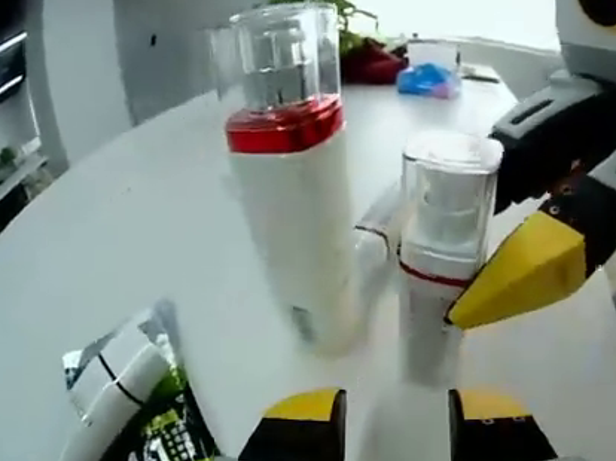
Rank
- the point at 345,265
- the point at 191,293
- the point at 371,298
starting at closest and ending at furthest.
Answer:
the point at 345,265, the point at 371,298, the point at 191,293

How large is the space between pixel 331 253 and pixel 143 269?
0.219 meters

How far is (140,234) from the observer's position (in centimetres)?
32.3

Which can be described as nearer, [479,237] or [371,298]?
[479,237]

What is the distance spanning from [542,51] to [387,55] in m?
1.561

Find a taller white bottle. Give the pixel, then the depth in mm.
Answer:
[298,194], 109 mm

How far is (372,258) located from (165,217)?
25.6 cm

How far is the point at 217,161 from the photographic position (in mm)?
453

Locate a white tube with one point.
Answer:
(97, 429)

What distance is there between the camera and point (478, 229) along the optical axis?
0.280ft

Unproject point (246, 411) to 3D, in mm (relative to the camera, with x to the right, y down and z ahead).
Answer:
(-38, 94, 147)

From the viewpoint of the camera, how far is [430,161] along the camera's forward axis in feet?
0.273

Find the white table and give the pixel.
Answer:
(104,262)

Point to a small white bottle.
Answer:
(435, 274)

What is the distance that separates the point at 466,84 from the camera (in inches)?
31.90

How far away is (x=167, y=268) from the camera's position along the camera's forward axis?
26.1cm

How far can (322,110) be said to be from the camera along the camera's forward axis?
103 mm

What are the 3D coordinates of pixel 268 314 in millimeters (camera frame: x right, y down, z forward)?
(-27, 54, 201)

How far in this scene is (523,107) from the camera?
0.117m

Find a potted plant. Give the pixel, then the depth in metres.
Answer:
(348, 40), 0.794 metres

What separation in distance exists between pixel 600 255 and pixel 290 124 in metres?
0.114

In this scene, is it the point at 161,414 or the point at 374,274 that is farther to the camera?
the point at 374,274
